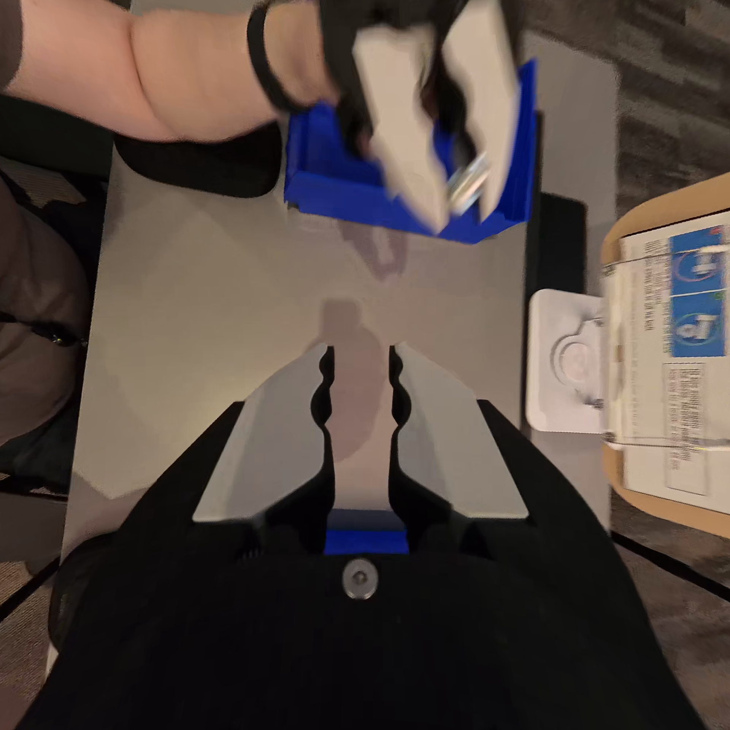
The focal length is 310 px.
Given the spot at pixel (x=557, y=250) and the spot at pixel (x=484, y=159), the farther one from the lens is the spot at pixel (x=557, y=250).
Given the spot at pixel (x=664, y=504) and the spot at pixel (x=182, y=509), the farther one from the lens is the spot at pixel (x=664, y=504).
Given the spot at pixel (x=94, y=129) and the spot at pixel (x=526, y=26), the farther one from the lens is the spot at pixel (x=526, y=26).
The distance from the camera to the spot at pixel (x=461, y=227) comes out to 41.0 cm.
The spot at pixel (x=526, y=26) and the spot at pixel (x=461, y=227) sit about 183.6 cm from each other.
